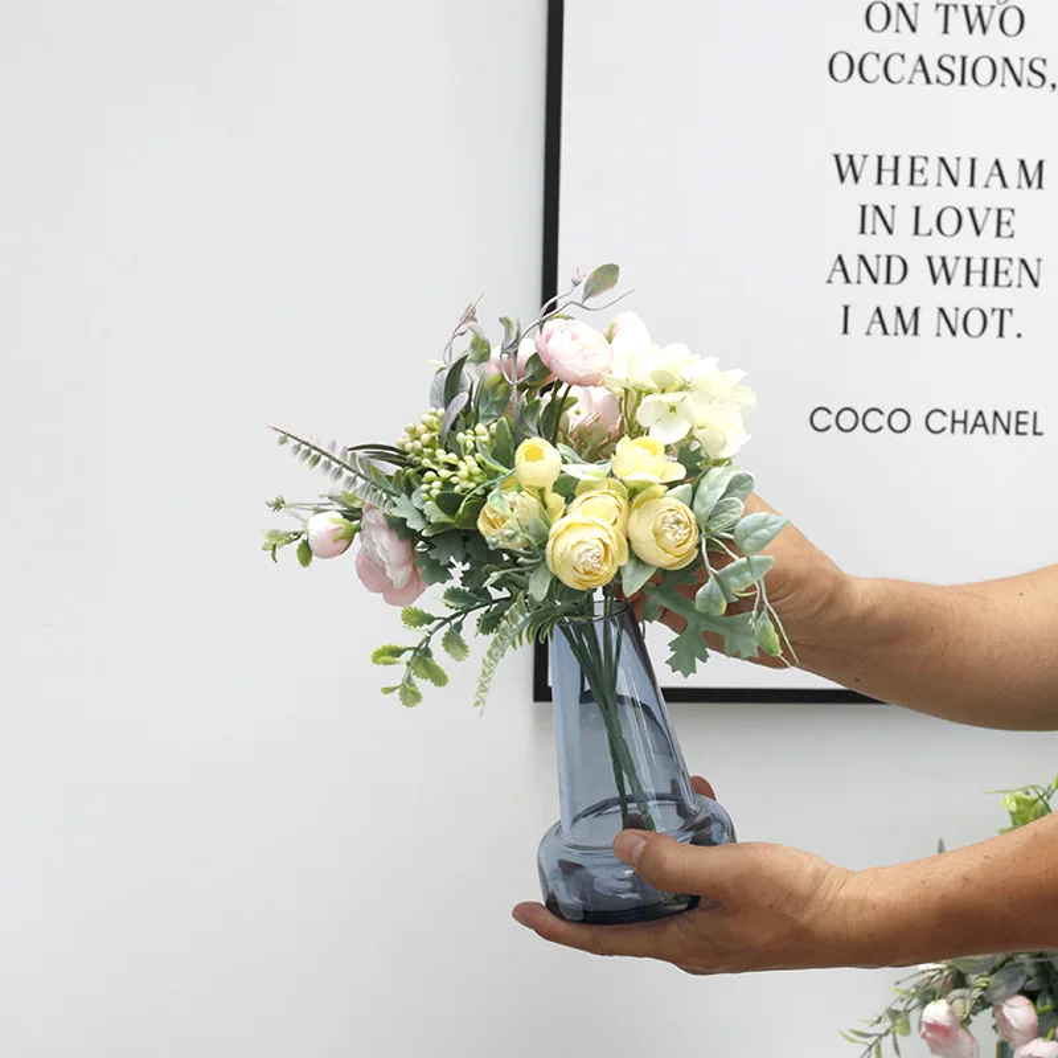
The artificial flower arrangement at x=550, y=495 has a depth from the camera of 0.848m.
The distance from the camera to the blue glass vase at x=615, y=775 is 0.938m.
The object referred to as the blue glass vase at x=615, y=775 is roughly 0.169m long.
